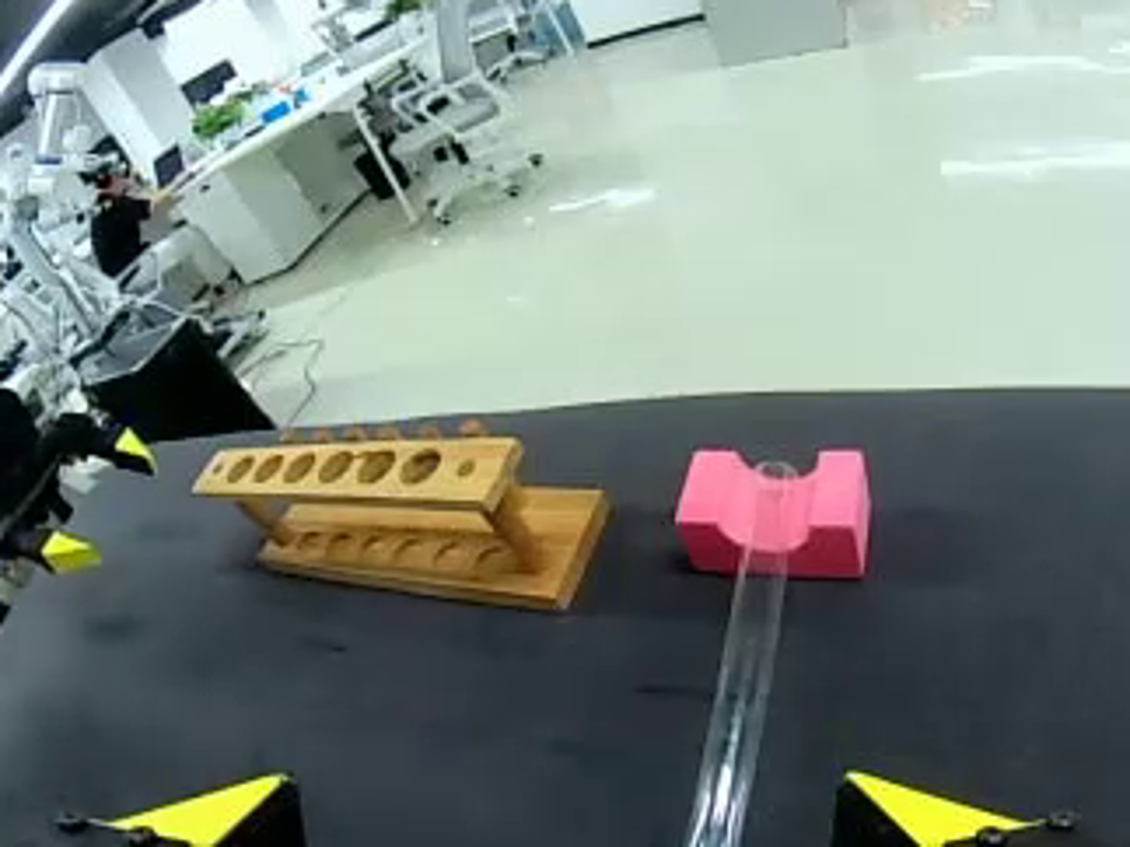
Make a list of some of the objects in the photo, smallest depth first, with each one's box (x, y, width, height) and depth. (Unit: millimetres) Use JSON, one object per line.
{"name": "pink block", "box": [675, 448, 196, 130], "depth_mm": 288}
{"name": "wooden test tube rack", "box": [192, 430, 417, 179], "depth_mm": 414}
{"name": "white desk", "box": [164, 49, 252, 231], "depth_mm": 3409}
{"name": "white cabinet", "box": [178, 116, 186, 164], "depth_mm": 3438}

